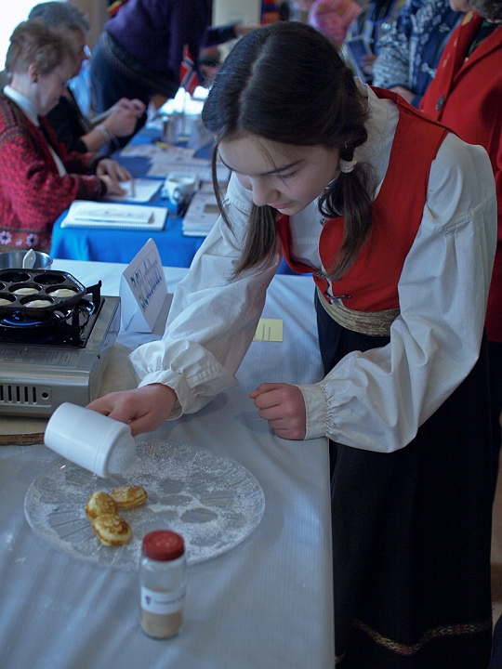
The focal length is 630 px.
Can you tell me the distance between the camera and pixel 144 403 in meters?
0.86

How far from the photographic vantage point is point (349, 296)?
41.2 inches

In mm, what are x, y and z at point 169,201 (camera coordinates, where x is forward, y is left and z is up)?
(2191, 283, 464)

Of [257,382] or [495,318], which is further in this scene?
[495,318]

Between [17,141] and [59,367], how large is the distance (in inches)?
54.7

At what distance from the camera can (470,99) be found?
1611 millimetres

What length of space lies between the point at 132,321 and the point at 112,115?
1994 mm

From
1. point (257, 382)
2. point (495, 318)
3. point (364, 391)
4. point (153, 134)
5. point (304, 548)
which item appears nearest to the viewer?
point (304, 548)

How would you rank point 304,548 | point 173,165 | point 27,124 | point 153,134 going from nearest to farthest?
1. point 304,548
2. point 27,124
3. point 173,165
4. point 153,134

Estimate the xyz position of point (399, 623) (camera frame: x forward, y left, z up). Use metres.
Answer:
(1.12, -0.26, -0.52)

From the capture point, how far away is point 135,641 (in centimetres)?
59

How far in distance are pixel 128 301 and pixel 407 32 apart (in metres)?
2.30

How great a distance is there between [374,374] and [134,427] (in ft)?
1.11

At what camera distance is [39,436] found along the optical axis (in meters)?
0.86

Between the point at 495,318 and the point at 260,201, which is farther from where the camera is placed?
the point at 495,318

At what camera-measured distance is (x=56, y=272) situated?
1064mm

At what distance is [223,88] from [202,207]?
1309 mm

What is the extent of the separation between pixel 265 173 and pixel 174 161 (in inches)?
81.6

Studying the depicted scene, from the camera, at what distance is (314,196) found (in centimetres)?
84

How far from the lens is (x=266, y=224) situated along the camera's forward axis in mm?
1006

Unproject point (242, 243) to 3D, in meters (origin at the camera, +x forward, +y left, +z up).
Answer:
(1.05, 0.01, 0.15)

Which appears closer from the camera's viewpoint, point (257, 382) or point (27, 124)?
point (257, 382)

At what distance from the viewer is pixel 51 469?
801 millimetres
